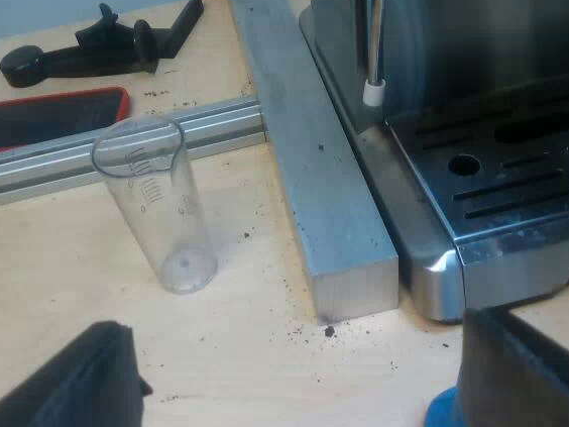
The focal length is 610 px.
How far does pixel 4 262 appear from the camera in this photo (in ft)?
1.46

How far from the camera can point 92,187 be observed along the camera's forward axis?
491 millimetres

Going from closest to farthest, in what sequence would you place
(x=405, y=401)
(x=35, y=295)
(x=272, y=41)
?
(x=405, y=401) → (x=35, y=295) → (x=272, y=41)

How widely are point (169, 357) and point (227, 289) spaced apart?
2.30 inches

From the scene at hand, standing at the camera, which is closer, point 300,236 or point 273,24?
point 300,236

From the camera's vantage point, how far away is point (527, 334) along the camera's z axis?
0.10 meters

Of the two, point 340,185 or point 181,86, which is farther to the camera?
point 181,86

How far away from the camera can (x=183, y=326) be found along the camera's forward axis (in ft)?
1.27

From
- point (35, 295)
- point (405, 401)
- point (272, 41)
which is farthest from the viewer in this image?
point (272, 41)

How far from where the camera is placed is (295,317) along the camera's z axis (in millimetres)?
382

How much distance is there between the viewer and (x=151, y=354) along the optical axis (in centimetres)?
37.5

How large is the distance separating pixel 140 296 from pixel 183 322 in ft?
0.13

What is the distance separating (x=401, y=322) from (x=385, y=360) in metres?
0.03

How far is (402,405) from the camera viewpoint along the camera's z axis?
334 mm

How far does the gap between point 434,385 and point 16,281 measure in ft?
0.95

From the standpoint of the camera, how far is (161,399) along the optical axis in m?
0.35

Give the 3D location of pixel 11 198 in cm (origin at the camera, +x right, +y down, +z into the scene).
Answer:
(-21.7, -1.2, 48.7)

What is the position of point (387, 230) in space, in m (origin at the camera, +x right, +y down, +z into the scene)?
(0.062, 0.010, 0.369)

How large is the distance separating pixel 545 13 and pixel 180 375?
31.9 centimetres

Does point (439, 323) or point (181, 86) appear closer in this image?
point (439, 323)

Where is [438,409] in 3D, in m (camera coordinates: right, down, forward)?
(0.079, 0.100, 0.316)

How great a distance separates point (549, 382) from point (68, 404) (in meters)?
0.07

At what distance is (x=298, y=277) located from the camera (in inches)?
15.86
